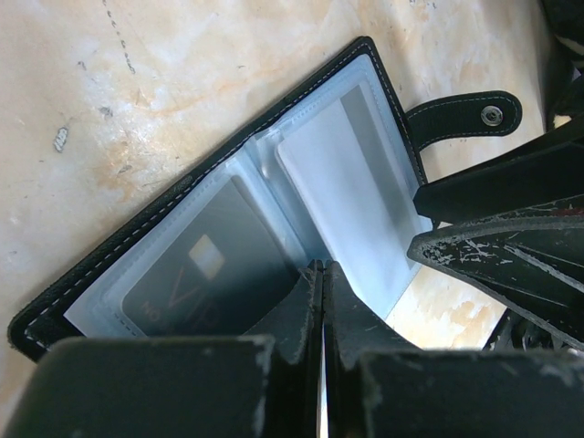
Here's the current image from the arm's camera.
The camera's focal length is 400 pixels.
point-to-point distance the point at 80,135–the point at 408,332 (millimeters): 171
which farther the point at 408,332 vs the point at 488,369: point at 408,332
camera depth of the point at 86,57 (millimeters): 102
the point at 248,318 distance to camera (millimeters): 133
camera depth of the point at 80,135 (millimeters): 103
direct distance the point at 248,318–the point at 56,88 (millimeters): 84
